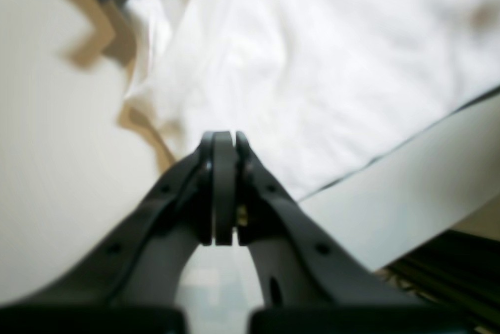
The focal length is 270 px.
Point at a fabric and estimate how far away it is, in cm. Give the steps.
Pixel: (325, 66)
Edges: (128, 89), (490, 89)
Size in pixels = 490 - 128 = 362 px
Actual size ≈ 23.9 cm
Depth = focal length · actual size / size in pixels = 270 · 23.9 / 362 = 17.8 cm
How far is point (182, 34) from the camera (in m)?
0.158
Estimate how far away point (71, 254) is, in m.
0.153
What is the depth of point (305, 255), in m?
0.061
